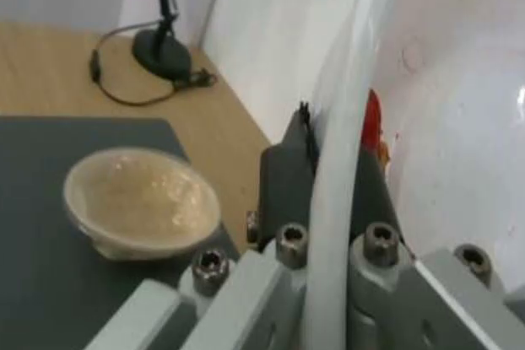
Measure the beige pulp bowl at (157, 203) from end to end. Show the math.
Actual size ≈ 21.3 cm
Endpoints: (65, 203), (219, 203)
Size in pixels = 219 - 65 = 154 px
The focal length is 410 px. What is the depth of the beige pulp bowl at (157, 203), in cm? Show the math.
Depth = focal length × actual size / size in pixels = 410 × 21.3 / 154 = 56.7 cm
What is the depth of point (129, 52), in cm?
95.7
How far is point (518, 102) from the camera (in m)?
0.190
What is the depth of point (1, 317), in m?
0.465
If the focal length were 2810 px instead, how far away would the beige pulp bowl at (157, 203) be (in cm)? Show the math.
Depth = focal length × actual size / size in pixels = 2810 × 21.3 / 154 = 388.7 cm
